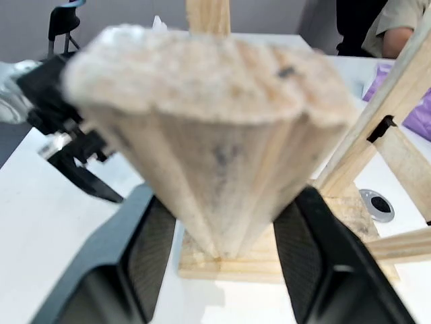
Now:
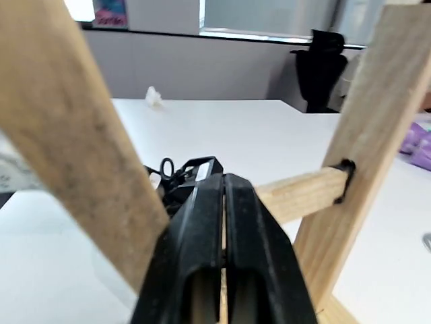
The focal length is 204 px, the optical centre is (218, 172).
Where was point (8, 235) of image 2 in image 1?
[35, 150]
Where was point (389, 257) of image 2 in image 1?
hidden
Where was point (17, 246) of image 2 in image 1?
[41, 158]
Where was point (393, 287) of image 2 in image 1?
hidden
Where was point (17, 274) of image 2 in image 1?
[42, 176]
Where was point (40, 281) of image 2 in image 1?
[56, 183]
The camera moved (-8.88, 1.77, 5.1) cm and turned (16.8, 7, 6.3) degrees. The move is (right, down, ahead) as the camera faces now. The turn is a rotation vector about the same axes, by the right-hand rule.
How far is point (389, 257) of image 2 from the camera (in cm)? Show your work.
Same point in image 1: hidden, so can't triangulate
Estimated depth: about 23.7 cm
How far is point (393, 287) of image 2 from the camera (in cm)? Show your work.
Same point in image 1: hidden, so can't triangulate
Estimated depth: about 20.5 cm
